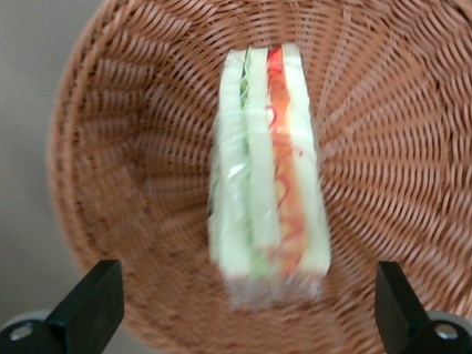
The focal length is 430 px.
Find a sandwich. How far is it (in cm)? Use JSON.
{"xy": [265, 180], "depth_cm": 20.3}
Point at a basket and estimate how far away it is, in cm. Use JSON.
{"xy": [426, 135], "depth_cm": 29.9}
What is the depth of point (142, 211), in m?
0.30
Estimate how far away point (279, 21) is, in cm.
28.6
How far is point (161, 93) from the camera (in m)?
0.29
